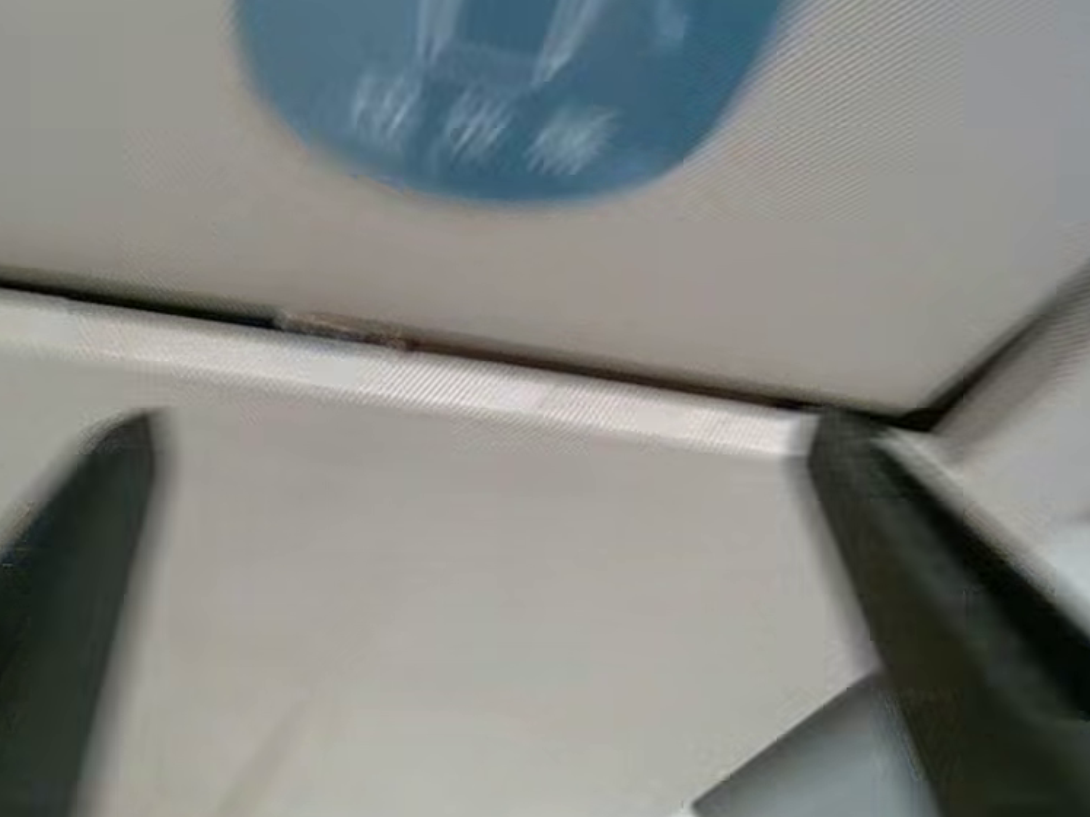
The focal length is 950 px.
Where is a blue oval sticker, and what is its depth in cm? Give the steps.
Location: (491, 75)
Edges: (248, 72), (751, 72)
Size in the image = 751 − 248 = 503 px
Actual size ≈ 9.9 cm
Distance = focal length × actual size ÷ size in the image = 950 × 9.9 ÷ 503 = 18.7 cm
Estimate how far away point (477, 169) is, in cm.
20.7
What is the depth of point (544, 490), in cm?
28.5
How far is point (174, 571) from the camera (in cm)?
33.3
